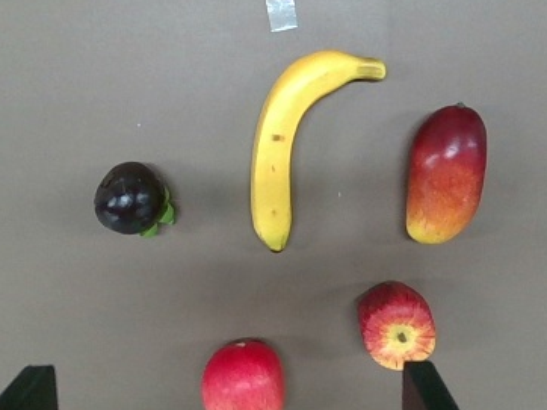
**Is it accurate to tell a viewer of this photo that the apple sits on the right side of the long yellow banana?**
yes

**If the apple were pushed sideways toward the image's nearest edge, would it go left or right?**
right

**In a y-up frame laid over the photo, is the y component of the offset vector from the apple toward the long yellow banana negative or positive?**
positive

